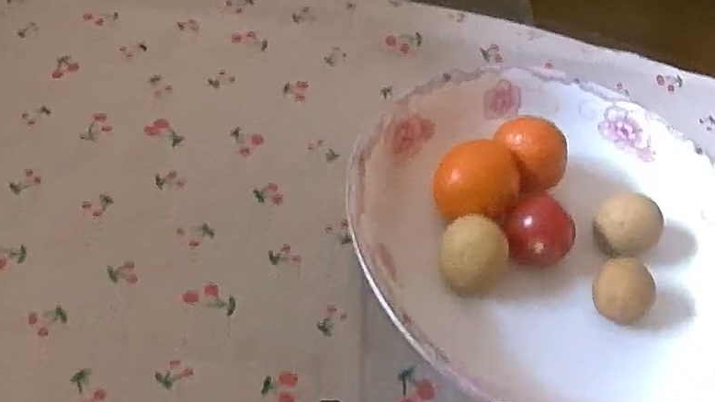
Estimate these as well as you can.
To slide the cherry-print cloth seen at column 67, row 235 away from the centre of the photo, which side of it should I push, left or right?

right

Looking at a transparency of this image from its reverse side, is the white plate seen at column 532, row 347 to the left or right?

left

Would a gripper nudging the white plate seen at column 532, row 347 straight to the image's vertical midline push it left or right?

left

